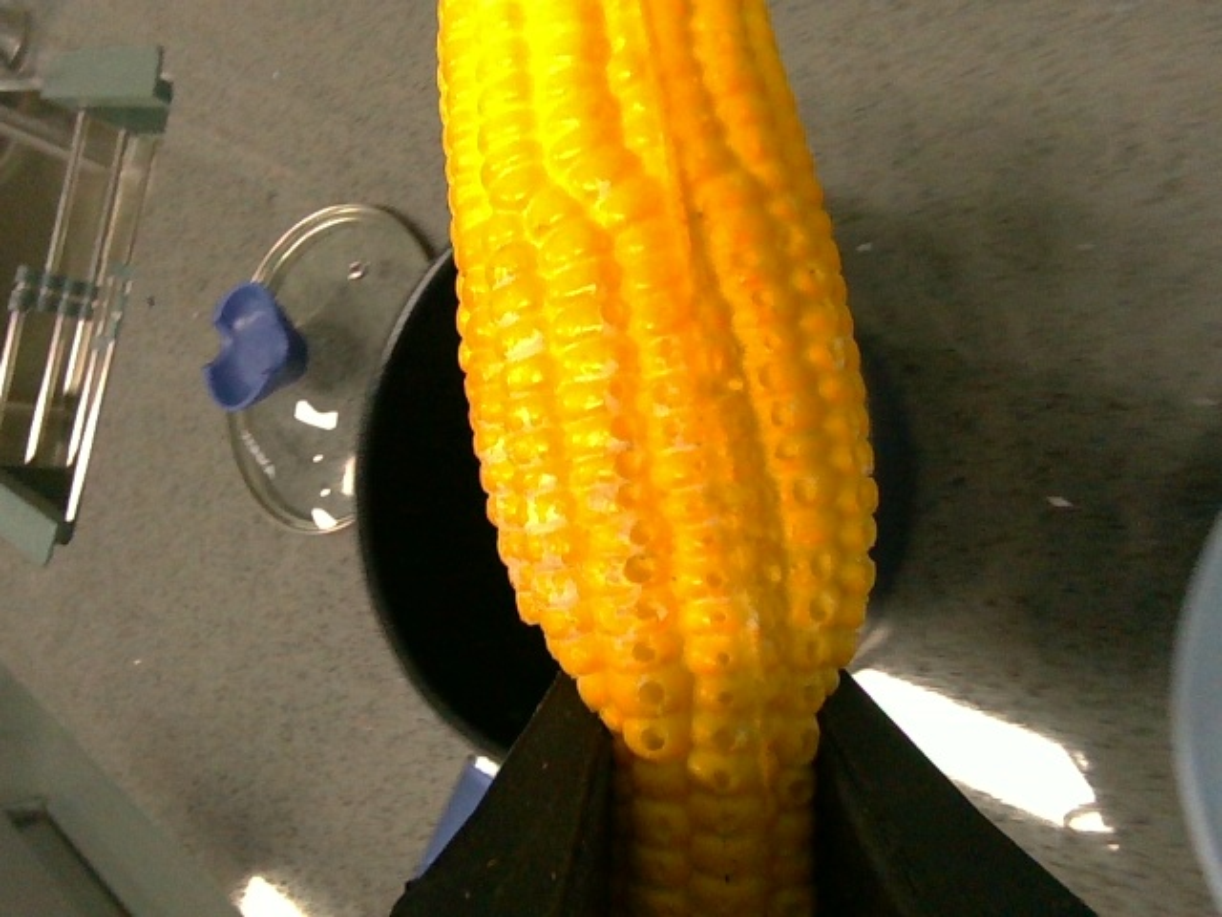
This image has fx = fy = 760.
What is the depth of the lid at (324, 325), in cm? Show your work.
Actual size ~ 17.0 cm
Opposite edges: (270, 512), (359, 208)
Apparent size = sqrt((359 - 270)**2 + (512 - 208)**2) = 317 px
Distance = focal length * actual size / apparent size = 760 * 17.0 / 317 = 40.8 cm
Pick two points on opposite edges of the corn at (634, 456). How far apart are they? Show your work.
Actual size ~ 4.3 cm
Opposite edges: (481, 474), (868, 431)
Apparent size = sqrt((868 - 481)**2 + (474 - 431)**2) = 389 px
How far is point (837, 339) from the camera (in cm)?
8.1
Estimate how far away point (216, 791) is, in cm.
43.1
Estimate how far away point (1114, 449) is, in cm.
21.3
